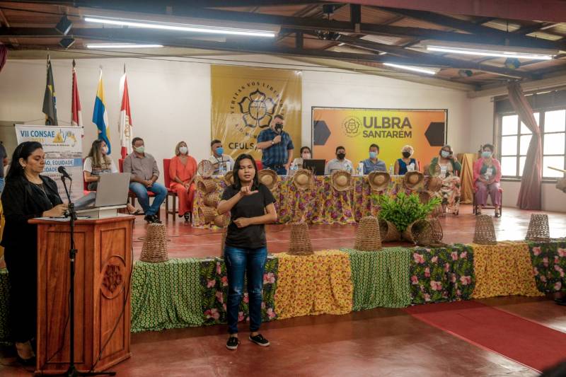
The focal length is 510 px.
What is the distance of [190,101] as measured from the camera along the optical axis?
10.7m

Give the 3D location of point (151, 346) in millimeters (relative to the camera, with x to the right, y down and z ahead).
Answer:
(-893, 1079, 3469)

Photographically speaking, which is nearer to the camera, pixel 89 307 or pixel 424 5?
pixel 89 307

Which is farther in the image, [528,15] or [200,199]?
[200,199]

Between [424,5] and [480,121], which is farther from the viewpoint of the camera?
[480,121]

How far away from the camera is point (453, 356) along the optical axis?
11.0ft

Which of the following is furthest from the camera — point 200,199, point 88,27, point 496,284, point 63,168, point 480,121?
point 480,121

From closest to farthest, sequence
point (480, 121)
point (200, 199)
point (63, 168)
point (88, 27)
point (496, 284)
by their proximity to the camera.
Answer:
1. point (63, 168)
2. point (496, 284)
3. point (200, 199)
4. point (88, 27)
5. point (480, 121)

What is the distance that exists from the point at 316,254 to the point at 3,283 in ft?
7.61

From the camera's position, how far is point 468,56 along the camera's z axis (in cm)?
1081

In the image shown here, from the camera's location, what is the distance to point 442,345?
3545 mm

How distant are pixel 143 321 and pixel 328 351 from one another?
1.39m

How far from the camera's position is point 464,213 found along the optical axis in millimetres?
9414

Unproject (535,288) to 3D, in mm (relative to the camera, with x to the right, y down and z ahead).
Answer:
(2481, 979, 5000)

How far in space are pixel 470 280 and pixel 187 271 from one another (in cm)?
267

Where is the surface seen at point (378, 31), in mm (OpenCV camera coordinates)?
(1452, -2379, 7719)

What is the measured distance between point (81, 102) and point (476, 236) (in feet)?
26.1

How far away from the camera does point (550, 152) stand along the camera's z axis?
11.3 m

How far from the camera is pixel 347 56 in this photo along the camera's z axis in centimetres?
1005

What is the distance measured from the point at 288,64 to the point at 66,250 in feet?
29.9

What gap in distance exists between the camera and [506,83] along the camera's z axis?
12.3m

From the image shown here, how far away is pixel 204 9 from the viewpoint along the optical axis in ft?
22.5

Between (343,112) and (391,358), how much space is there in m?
8.97
